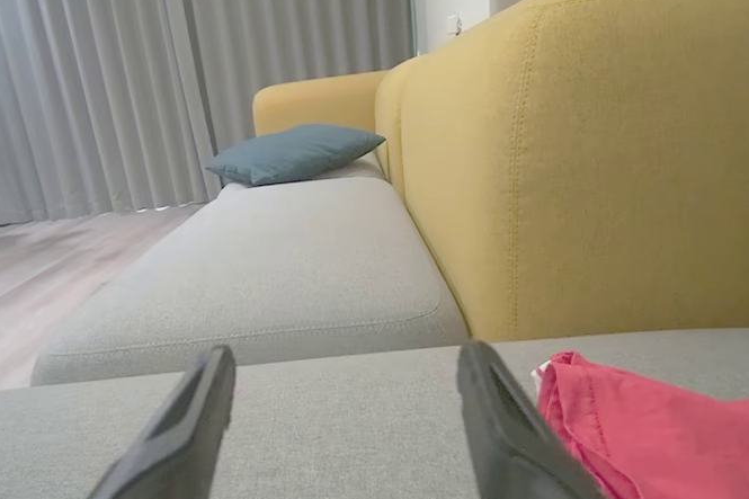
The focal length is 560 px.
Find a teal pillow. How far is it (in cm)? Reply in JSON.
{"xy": [290, 156], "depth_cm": 171.5}
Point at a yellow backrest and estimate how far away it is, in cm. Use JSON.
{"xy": [600, 116], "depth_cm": 51.0}
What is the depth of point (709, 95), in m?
0.50
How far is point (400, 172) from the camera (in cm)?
168.1
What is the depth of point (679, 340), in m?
0.47
